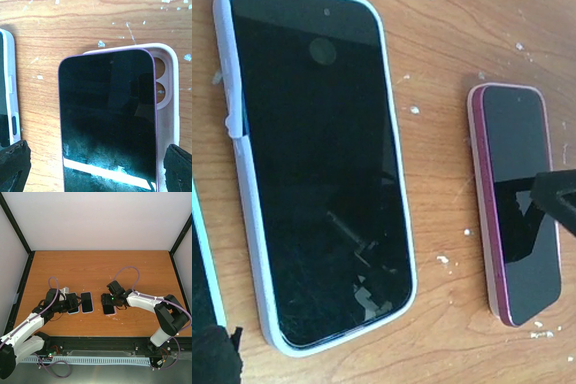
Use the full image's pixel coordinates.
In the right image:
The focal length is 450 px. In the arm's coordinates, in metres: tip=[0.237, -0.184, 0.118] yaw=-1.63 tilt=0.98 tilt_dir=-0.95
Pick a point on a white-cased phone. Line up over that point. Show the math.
White-cased phone: at (315, 165)
Spot straight below the gripper: (228, 304)
Offset right in the image ≈ 0.027 m
Offset up in the image ≈ 0.055 m
Image right, in the arm's axes = (cos(yaw), sin(yaw)) = (cos(-1.63), sin(-1.63)) = (-0.059, -0.998)
Image up, in the arm's axes = (-sin(yaw), cos(yaw)) = (0.998, -0.059)
Move = offset right × image right + offset up × image up = 0.027 × (-0.059, -0.998) + 0.055 × (0.998, -0.059) = (0.053, -0.030) m
Target = tip + move = (0.237, -0.184) + (0.053, -0.030) = (0.290, -0.214) m
Distance to move = √(0.053² + (-0.030)²) = 0.061 m
Already lined up (within 0.02 m)? 0.061 ≥ 0.02, so no
